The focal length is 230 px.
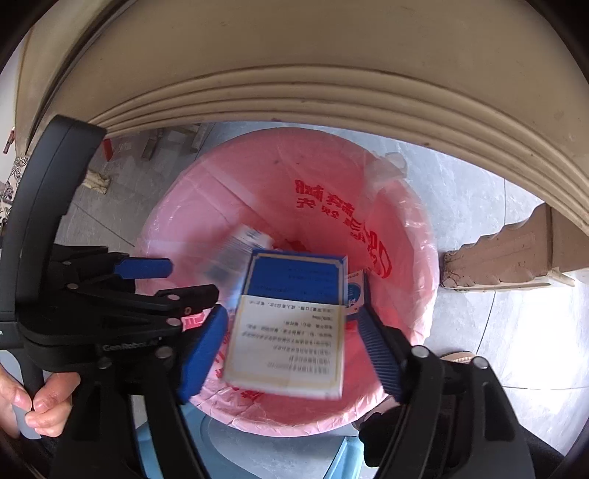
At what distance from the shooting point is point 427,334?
4.88 inches

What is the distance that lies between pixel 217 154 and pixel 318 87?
6.09 inches

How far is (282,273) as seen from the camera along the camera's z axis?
122mm

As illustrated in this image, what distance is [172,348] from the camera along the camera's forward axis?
0.074m

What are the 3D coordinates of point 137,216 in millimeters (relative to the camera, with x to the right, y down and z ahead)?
(-486, -102, 587)

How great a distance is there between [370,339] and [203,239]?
0.223 metres

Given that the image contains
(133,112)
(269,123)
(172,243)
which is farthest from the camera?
(269,123)

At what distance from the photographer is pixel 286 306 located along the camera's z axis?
0.113 m

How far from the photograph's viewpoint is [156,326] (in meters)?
0.083

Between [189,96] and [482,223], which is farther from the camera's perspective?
[482,223]

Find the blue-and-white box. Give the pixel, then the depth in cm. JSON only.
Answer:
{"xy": [291, 324], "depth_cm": 10.8}

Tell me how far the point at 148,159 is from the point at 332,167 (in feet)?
2.345

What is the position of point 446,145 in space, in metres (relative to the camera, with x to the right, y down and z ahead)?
(0.057, -0.038, 0.062)

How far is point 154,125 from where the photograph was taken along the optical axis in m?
0.108

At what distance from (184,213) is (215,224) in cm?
5.2

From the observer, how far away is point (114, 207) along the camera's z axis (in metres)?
0.635

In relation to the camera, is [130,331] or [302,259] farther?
[302,259]

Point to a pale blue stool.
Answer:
(170, 451)

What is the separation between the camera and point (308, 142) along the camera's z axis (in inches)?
6.75
